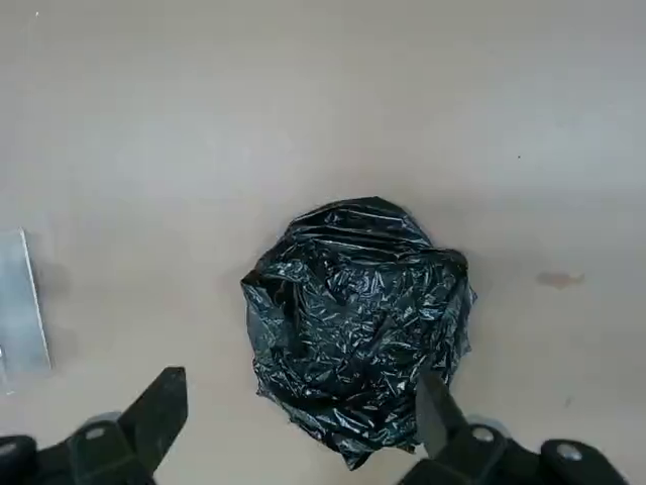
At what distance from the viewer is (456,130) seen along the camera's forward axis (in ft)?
1.825

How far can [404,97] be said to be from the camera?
0.551 m

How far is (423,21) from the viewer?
0.534 m

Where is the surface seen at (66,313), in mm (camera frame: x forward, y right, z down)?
(628, -418, 106)

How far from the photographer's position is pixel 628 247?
1.886 ft

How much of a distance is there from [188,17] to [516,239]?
570 mm

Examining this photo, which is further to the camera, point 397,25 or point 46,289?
point 46,289

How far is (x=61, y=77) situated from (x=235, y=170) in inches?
11.27

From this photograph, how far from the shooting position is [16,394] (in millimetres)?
655

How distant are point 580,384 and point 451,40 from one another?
21.93 inches

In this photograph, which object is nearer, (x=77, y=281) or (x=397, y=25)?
(x=397, y=25)

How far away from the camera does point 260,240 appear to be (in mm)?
594

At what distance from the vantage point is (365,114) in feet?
1.829

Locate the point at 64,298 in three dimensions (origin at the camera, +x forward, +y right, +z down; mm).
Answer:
(623, -418, 81)

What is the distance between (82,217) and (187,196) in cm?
17.1

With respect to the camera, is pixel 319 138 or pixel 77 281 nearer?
pixel 319 138

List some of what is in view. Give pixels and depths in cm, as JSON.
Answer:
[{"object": "bag", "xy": [359, 319], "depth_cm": 59.9}]

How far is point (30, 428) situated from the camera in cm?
66.5
